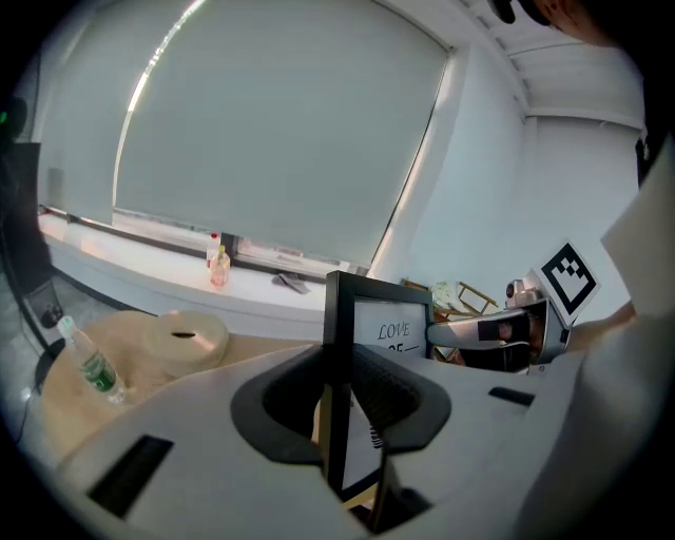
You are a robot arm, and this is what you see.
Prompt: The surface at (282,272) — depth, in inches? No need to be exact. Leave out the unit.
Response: 46

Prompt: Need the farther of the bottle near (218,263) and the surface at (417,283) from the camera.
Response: surface at (417,283)

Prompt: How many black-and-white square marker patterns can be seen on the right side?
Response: Just one.

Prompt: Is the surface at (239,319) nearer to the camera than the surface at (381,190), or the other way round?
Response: surface at (239,319)

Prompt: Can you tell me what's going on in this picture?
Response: A black gripper is at a dark-framed sign in a bright room, with a round wooden surface holding a bottle and a pale ring-shaped object, another gripper-like device with a square marker on the right, and large windows covered by shades behind.

